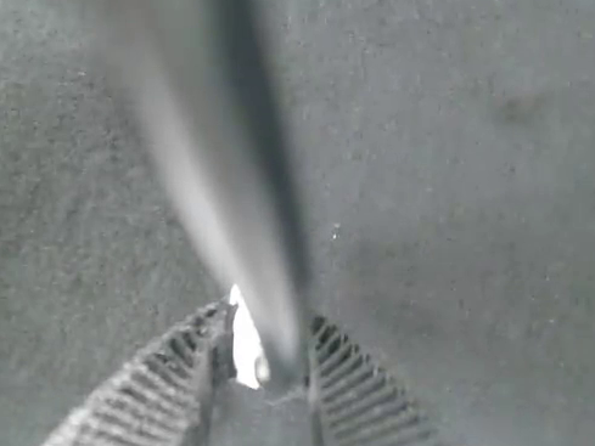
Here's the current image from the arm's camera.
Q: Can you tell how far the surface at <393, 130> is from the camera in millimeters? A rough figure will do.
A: around 190 millimetres
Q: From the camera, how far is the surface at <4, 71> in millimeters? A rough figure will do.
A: around 181 millimetres
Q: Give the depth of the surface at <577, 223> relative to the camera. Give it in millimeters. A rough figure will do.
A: around 196 millimetres
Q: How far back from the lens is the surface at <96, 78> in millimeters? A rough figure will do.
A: around 183 millimetres
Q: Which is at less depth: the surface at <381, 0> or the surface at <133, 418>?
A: the surface at <133, 418>
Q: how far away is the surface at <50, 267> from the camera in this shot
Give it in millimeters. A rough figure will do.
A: around 183 millimetres
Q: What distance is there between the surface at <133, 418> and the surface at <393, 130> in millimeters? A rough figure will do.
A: around 135 millimetres
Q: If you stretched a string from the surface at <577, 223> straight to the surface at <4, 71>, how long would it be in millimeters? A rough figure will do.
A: around 201 millimetres
